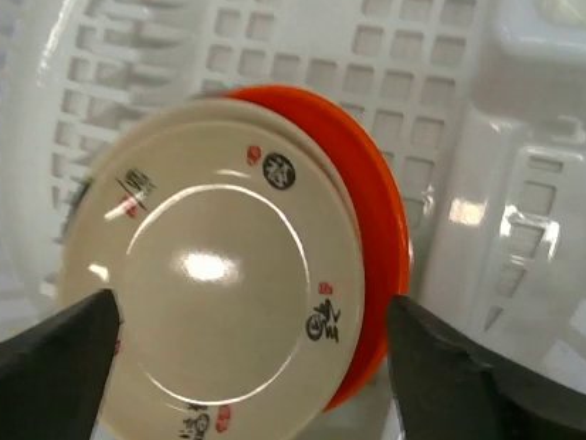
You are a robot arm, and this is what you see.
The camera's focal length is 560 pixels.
How much distance separates the camera from the spot at pixel (480, 220) (inches)? Round it.
Around 10 inches
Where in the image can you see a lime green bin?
I can't answer that: there isn't a lime green bin in the photo.
Locate a cream plate and estimate the distance from the camera (inches).
(210, 280), 10 inches
What's the length of the vector from the spot at pixel (37, 16) to the red-orange plate seen at (383, 230) (inches)? Round it.
Around 11 inches
